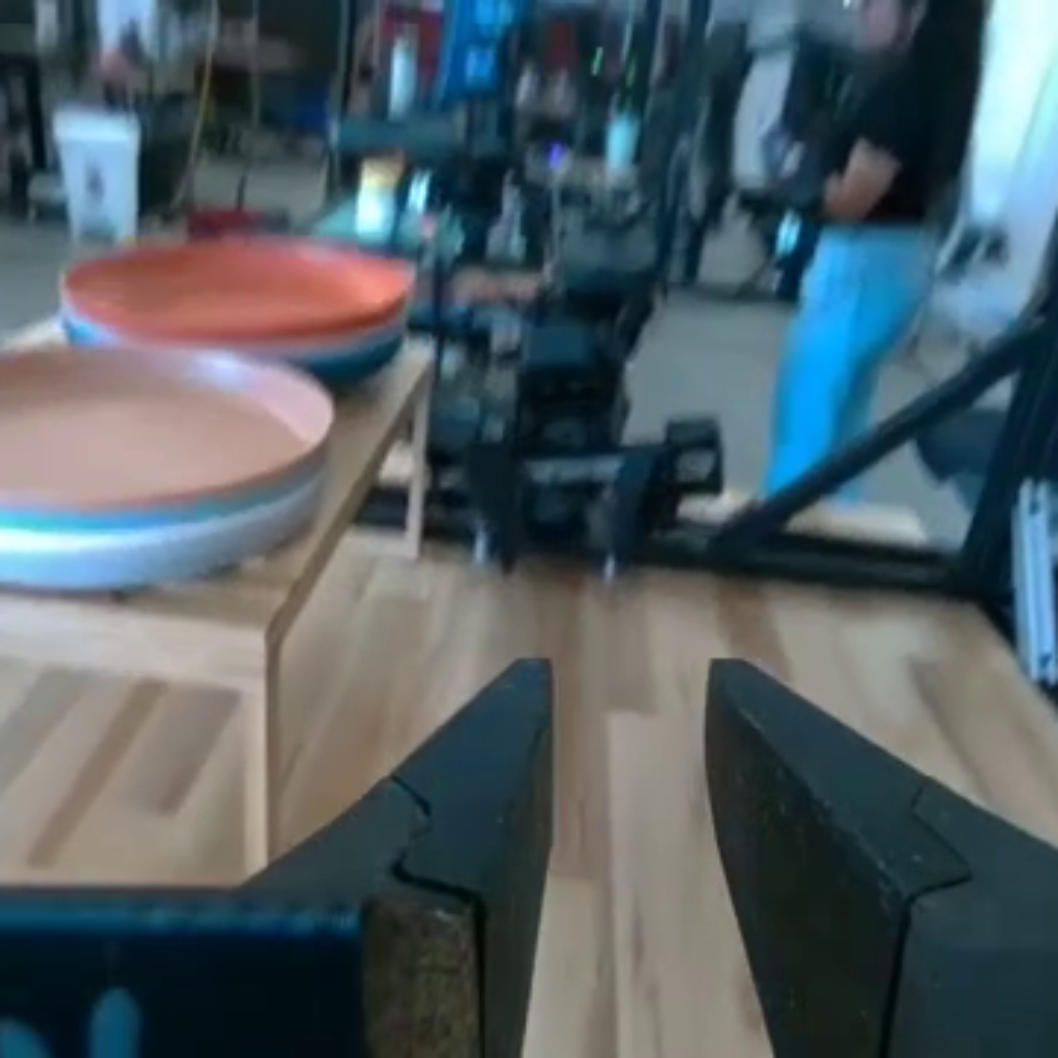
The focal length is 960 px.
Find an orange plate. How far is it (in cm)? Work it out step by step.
Position in the image: (218, 292)
Edge pixels: (63, 290), (409, 290)
Span in the image = 409 − 63 = 346 px
True span ≈ 19.6 cm
Depth = focal length × true span / span in the image = 960 × 19.6 / 346 = 54.4 cm
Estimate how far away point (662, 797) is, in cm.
53.9
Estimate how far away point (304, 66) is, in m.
4.173
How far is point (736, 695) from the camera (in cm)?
9.6
